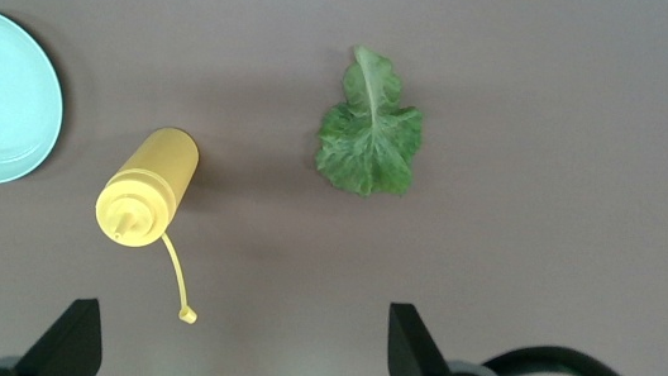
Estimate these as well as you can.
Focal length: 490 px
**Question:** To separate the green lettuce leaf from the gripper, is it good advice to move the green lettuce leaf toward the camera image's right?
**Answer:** yes

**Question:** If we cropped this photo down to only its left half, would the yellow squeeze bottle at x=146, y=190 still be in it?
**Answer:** yes

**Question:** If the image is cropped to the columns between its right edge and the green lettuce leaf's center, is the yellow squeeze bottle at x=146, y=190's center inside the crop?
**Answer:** no

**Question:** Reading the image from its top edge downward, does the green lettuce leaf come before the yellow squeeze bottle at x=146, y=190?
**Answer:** yes

